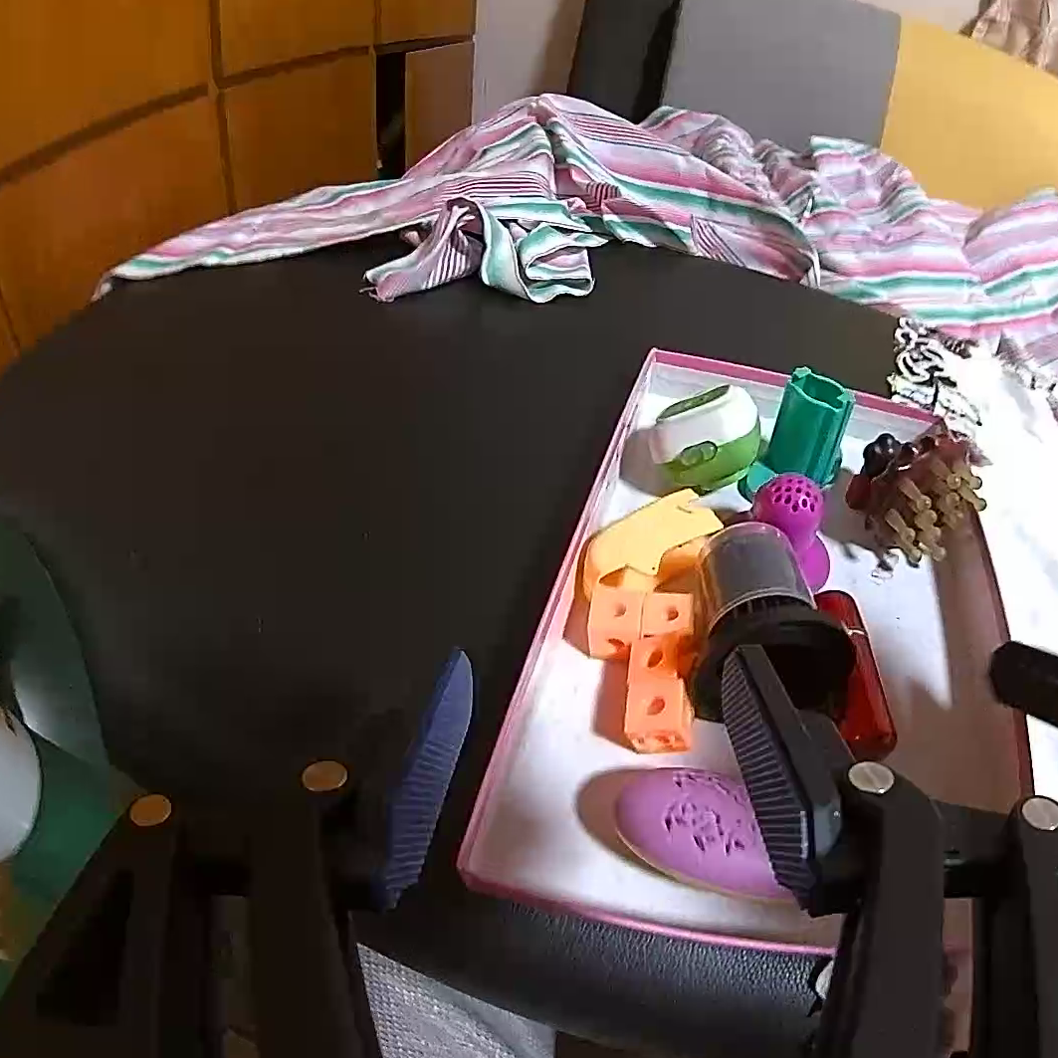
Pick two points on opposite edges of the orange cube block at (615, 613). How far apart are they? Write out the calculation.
Real size ≈ 2.8 cm
Edges: (610, 660), (618, 587)
Size in the image = √((618 - 610)² + (660 - 587)²) = 73 px
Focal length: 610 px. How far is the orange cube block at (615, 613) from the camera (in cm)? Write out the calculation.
Distance from the camera = focal length · real size / size in the image = 610 · 2.8 / 73 = 23.4 cm
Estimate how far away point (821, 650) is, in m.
0.19
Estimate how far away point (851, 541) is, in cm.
28.7
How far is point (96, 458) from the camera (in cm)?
29.2
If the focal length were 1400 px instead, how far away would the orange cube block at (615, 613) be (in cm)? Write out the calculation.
Distance from the camera = focal length · real size / size in the image = 1400 · 2.8 / 73 = 53.7 cm
